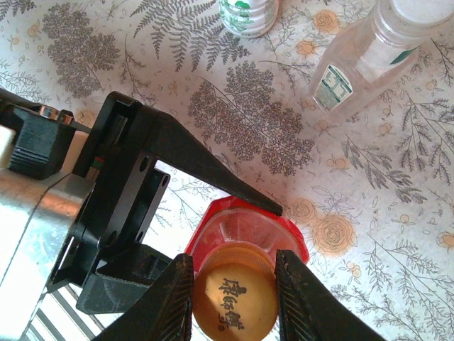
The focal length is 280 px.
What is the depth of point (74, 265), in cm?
13.9
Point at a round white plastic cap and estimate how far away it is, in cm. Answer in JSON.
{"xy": [426, 13], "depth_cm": 15.0}
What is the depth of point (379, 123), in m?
0.30
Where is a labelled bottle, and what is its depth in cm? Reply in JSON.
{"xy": [367, 55], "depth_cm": 19.5}
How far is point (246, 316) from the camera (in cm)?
8.7
